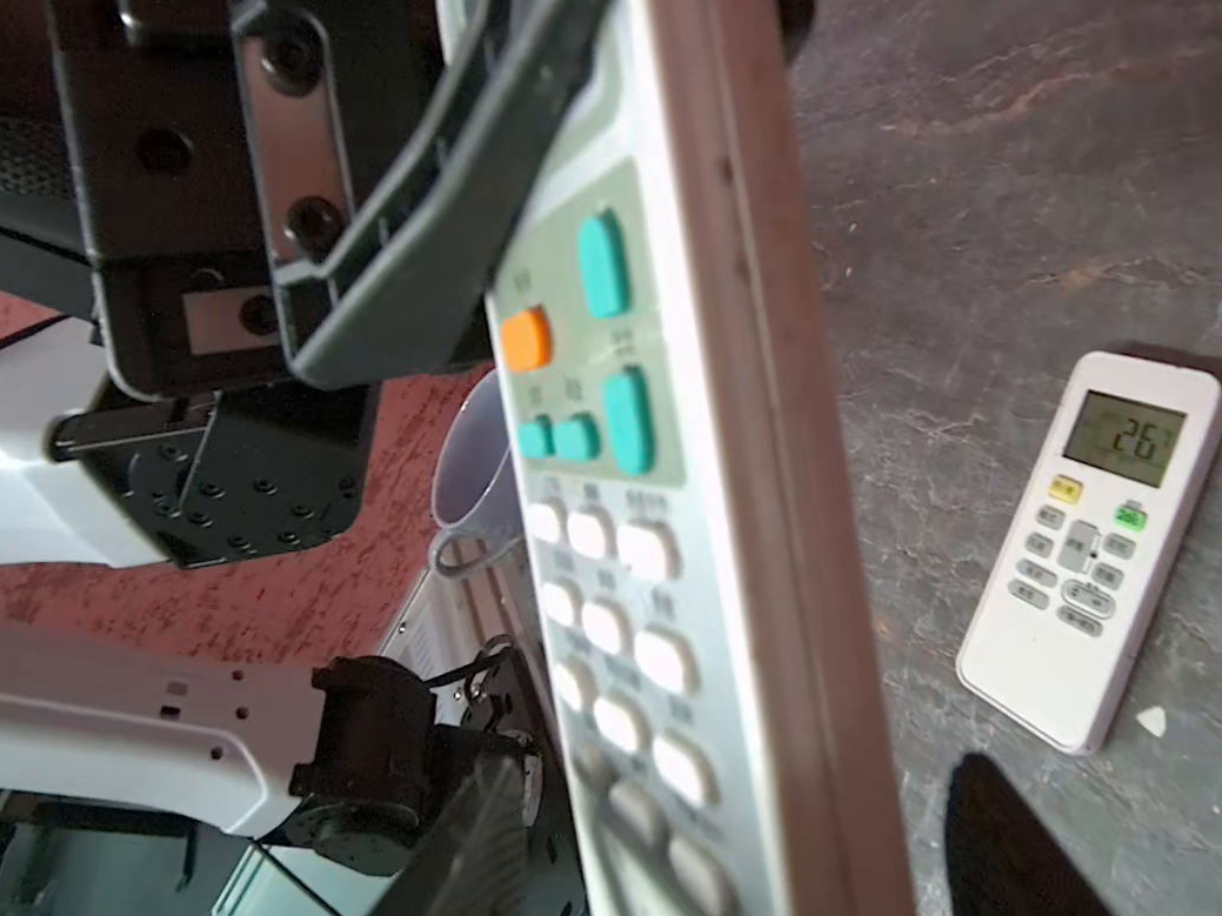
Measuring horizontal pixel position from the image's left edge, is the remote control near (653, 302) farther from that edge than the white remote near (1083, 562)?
No
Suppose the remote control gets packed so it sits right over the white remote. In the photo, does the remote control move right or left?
Right
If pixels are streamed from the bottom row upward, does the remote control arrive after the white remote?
Yes
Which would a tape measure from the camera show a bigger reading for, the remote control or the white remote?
The white remote
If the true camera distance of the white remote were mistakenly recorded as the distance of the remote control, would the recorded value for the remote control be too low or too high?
Too high
